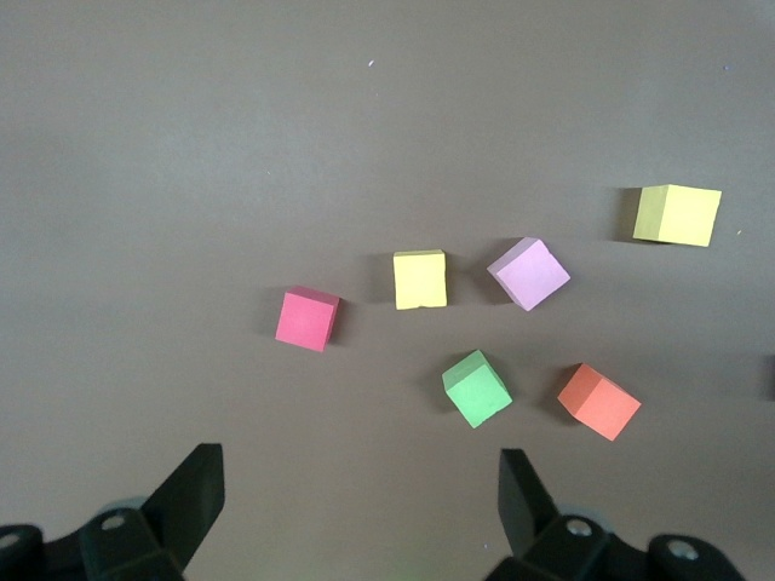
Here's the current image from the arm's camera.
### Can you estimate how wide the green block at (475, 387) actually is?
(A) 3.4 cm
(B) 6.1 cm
(B)

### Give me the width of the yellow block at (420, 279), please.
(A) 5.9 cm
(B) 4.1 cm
(A)

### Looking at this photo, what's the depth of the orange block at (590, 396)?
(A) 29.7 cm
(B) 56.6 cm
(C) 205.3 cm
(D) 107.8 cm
(B)

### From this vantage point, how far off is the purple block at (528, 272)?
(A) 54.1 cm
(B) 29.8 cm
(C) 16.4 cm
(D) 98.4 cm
(A)

